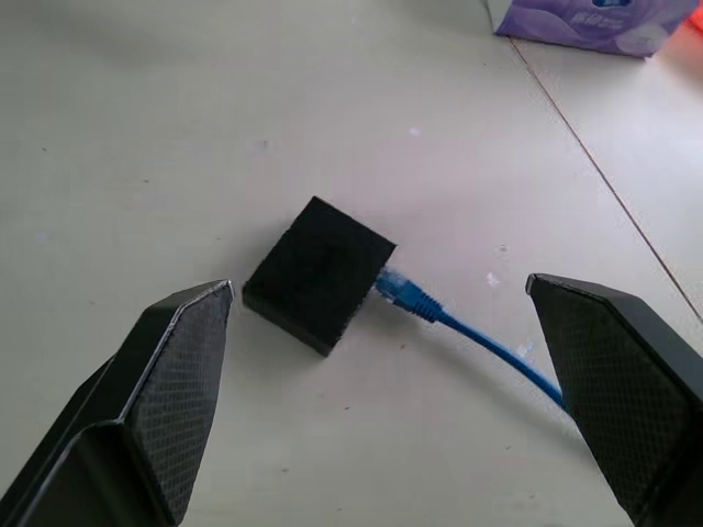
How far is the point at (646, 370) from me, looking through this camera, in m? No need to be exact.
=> Somewhere near 0.06 m.
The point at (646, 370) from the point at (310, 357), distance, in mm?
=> About 128 mm apart.
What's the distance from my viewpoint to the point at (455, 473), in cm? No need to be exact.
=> Looks like 17 cm.
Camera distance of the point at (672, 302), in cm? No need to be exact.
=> 23 cm from the camera.
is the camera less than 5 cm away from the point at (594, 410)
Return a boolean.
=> False
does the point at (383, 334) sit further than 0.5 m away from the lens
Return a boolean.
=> False
